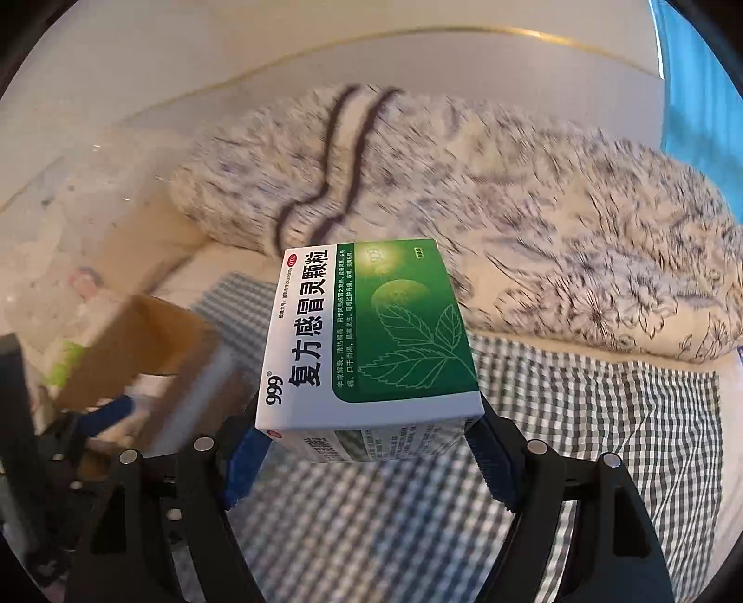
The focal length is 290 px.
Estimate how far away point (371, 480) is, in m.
0.285
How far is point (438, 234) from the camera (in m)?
0.476
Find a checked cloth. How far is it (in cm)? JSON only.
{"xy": [416, 530], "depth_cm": 23.5}
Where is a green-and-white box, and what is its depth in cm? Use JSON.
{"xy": [370, 371], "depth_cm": 9.5}
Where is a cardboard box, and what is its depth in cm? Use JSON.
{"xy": [153, 336], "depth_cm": 40.5}
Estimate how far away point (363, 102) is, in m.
0.612
